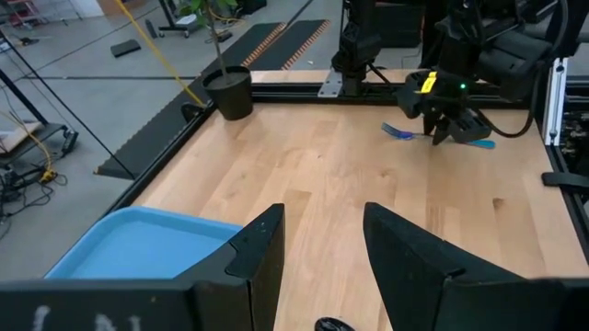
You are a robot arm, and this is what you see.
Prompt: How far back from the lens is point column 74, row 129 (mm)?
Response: Its depth is about 2743 mm.

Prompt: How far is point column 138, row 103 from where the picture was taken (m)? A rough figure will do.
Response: It's about 2.91 m away.

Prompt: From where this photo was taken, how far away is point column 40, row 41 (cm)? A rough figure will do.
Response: I'd estimate 518 cm.

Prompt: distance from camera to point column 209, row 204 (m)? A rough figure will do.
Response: Point column 209, row 204 sits about 0.55 m away.

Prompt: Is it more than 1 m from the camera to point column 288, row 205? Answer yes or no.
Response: No.

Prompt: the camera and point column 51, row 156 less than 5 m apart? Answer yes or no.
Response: Yes.

